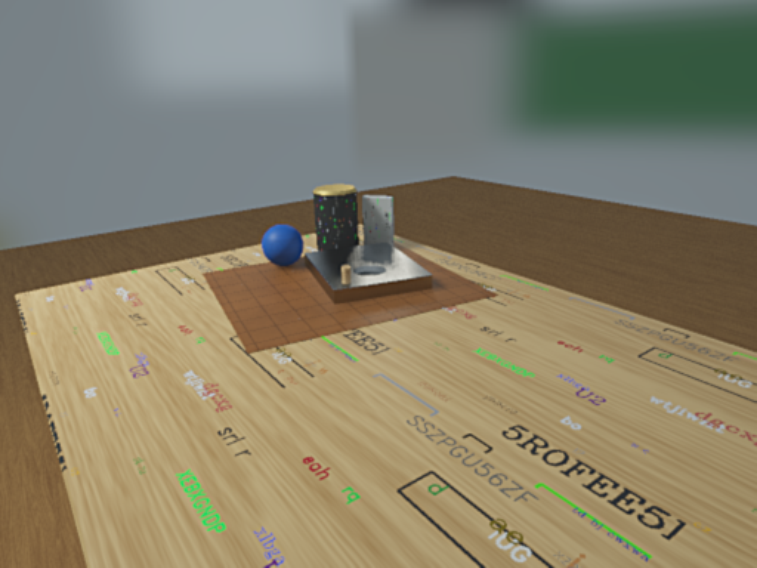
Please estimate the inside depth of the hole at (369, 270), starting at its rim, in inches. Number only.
0.4

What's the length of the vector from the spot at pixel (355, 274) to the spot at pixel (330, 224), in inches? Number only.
6.4

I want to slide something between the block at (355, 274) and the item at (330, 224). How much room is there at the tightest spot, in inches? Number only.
0.7

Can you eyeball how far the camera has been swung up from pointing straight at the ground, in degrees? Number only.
69

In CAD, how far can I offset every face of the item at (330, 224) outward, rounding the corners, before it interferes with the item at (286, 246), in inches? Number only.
1.6

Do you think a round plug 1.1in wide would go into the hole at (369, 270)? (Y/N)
Y

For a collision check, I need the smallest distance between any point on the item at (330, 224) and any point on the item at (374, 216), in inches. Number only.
0.3

